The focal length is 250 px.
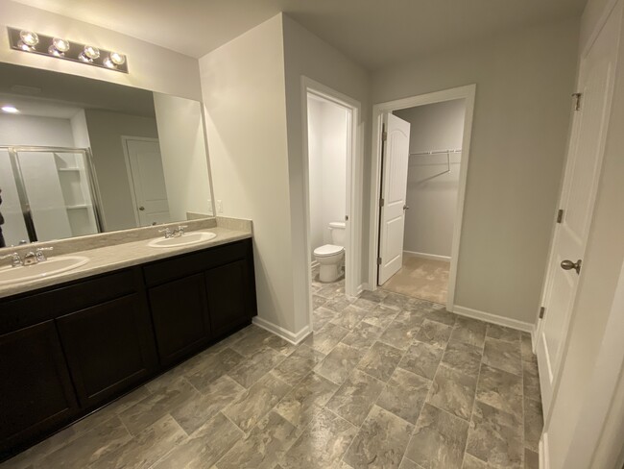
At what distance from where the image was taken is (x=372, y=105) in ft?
8.68

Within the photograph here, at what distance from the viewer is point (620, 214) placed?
30.8 inches

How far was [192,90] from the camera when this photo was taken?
7.38ft

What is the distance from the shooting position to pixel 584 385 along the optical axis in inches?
34.0

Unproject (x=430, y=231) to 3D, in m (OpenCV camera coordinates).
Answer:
(1.89, -0.05, 4.05)

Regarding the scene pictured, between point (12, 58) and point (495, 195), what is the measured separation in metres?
3.43

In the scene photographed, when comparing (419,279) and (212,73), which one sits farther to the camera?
(419,279)

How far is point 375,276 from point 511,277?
128 cm

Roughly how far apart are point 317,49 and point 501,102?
4.92ft

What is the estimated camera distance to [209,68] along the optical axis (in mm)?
2191

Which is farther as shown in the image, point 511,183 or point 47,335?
point 511,183

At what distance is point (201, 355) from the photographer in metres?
2.01

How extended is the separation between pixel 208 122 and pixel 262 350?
80.0 inches

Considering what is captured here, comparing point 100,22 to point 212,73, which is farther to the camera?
point 212,73

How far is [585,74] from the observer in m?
1.48

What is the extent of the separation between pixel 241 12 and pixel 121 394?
8.33 feet

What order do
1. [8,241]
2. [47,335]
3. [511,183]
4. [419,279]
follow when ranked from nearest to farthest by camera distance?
[47,335] → [8,241] → [511,183] → [419,279]

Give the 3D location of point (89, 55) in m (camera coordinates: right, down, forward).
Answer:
(-1.46, -1.18, 1.67)

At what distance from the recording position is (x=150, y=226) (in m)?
2.13

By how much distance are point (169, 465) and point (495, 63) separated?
3.32 m

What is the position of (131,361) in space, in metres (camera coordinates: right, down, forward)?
(-1.15, 0.81, 1.62)

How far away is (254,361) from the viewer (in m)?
1.92

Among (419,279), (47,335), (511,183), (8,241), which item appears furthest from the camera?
(419,279)
